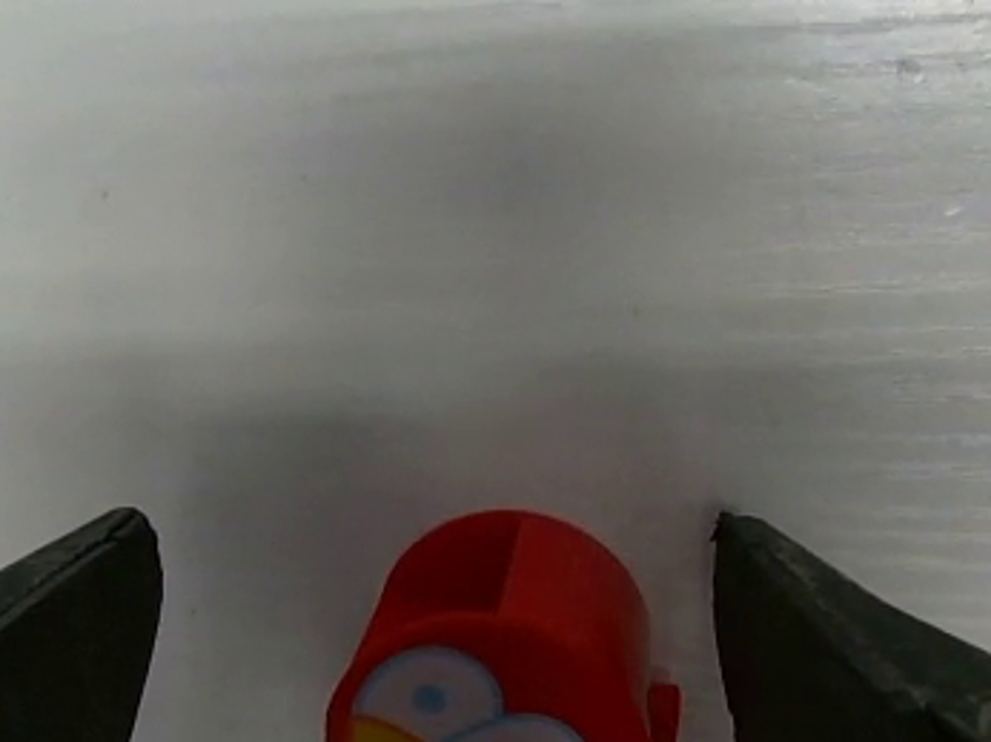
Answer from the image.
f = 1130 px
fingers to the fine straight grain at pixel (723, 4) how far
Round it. Something like 8 centimetres.
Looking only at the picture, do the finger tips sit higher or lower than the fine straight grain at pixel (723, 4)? In the picture, the finger tips appear lower than the fine straight grain at pixel (723, 4).
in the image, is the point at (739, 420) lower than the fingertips No.
